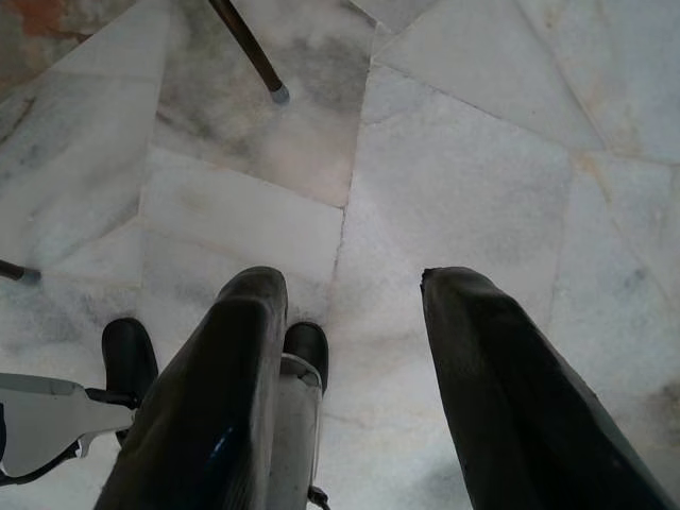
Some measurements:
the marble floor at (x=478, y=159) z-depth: 25.2 inches
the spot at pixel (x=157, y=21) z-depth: 25.8 inches
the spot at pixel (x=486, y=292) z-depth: 3.1 inches
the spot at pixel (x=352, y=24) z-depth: 25.5 inches
